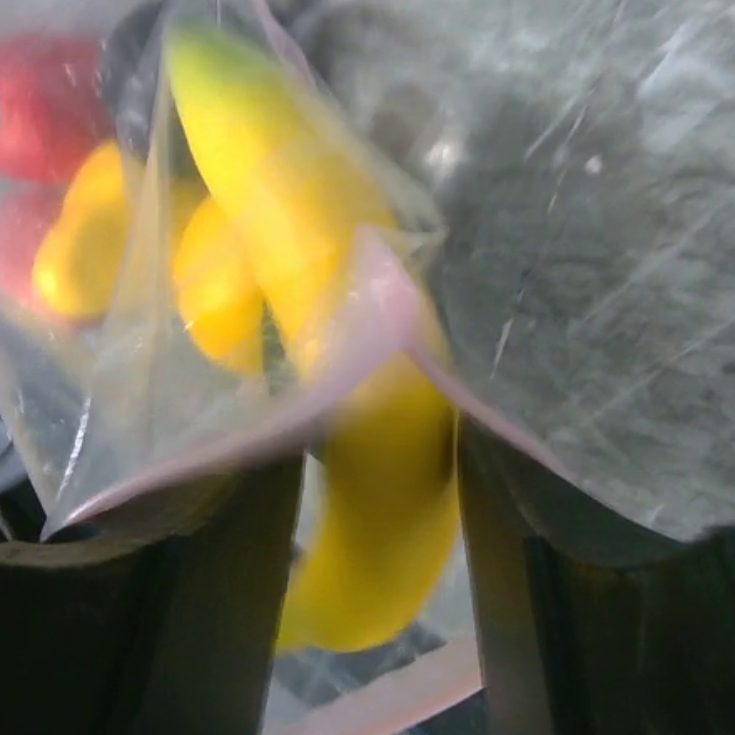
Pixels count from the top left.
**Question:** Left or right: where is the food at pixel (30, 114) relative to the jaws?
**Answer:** Left

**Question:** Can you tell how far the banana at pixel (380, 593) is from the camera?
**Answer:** Around 15.4 cm

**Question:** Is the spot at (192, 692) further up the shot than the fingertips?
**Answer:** No

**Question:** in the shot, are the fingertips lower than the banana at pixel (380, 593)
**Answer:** No

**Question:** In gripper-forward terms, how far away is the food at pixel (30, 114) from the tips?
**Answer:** Around 18.0 cm

